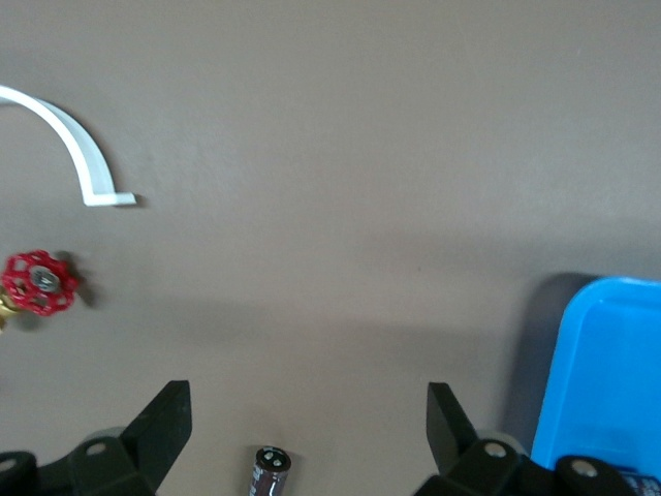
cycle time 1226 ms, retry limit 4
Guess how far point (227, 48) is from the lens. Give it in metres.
0.30 m
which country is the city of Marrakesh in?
Morocco
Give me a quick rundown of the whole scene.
A plain grey-beige surface with a white curved piece and a red handwheel on a brass-coloured fitting at the left edge. A blue plastic bin is partly in view on the right, and a small dark cylinder stands near the bottom between two black gripper fingers.
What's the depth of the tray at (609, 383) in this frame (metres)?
0.32 m
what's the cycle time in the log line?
The cycle time is 1226 ms.
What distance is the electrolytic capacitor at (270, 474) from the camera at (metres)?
0.31 m
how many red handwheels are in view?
Just one
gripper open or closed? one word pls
Open
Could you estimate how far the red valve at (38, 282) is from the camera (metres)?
0.28 m
